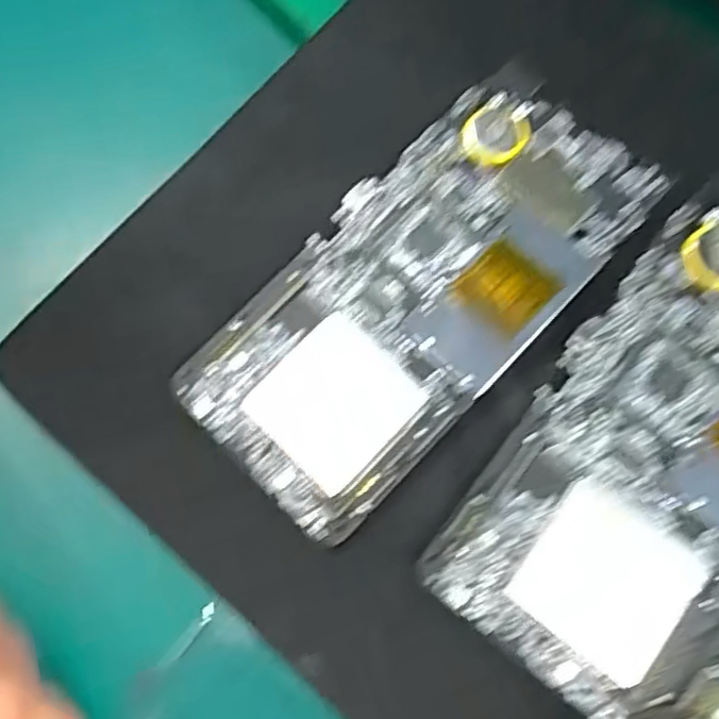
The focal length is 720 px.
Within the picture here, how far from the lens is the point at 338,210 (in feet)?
0.761

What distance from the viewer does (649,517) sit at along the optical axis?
0.202 m

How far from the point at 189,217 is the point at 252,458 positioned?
0.281 ft

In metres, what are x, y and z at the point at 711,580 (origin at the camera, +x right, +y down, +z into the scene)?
(0.095, 0.060, 0.196)

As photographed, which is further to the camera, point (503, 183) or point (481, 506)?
point (503, 183)

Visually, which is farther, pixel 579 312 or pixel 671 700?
pixel 579 312

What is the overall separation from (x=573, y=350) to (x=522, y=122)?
7.7 cm

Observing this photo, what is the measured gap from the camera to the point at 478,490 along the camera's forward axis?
208 millimetres

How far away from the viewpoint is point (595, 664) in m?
0.193

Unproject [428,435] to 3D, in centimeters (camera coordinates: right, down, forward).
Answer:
(2.0, 2.2, 21.2)

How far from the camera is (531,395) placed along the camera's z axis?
21.5 centimetres

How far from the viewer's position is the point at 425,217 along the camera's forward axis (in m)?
0.230

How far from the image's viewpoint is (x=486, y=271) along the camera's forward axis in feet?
0.724

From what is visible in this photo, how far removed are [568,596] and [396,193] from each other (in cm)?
13.2

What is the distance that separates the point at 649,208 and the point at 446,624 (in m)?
0.140

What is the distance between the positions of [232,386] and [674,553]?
0.135 metres

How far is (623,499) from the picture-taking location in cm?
20.4

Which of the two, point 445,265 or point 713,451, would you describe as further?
point 445,265

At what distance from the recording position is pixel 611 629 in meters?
0.195

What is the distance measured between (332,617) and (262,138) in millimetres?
156

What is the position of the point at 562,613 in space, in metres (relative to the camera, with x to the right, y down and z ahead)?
(0.055, 0.069, 0.197)

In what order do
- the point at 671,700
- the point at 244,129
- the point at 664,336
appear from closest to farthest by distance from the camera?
1. the point at 671,700
2. the point at 664,336
3. the point at 244,129

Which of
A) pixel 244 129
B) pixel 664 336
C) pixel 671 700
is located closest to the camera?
pixel 671 700
